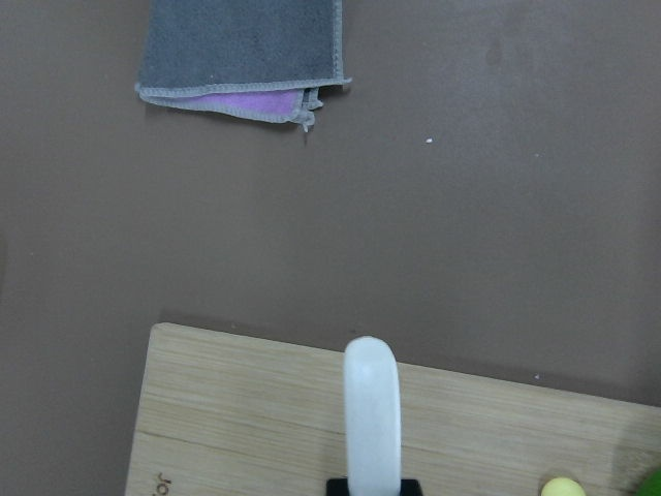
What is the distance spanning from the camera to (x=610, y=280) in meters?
0.268

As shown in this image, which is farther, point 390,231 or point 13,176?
point 13,176

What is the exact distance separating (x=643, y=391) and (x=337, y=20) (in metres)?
0.279

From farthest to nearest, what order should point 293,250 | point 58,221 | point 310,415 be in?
point 58,221 > point 293,250 > point 310,415

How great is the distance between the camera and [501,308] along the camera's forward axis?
0.276 meters

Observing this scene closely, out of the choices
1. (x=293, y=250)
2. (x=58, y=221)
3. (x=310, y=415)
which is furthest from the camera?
(x=58, y=221)

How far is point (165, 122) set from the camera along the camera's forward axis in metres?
0.317

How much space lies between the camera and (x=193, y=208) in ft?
1.016

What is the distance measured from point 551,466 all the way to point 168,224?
0.864 ft

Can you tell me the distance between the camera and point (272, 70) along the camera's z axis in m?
0.299

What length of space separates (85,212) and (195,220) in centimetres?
7.9

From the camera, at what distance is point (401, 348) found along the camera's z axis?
28.2cm

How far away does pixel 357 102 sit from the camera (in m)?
0.298

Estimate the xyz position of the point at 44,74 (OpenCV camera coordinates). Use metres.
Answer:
(-0.201, -0.120, 0.334)

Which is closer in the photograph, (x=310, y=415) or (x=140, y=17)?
(x=310, y=415)

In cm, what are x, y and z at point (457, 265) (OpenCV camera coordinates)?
(7.4, 1.1, 28.2)

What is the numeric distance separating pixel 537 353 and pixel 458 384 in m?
0.051

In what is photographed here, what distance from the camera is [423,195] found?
288 mm

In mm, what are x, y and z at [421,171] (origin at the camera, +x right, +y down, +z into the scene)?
(55, -46, 289)

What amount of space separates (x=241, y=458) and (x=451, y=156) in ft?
0.708

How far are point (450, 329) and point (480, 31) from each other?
180mm

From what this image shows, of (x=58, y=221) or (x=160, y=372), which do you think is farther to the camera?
(x=58, y=221)

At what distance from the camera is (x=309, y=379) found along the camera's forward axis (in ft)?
0.895
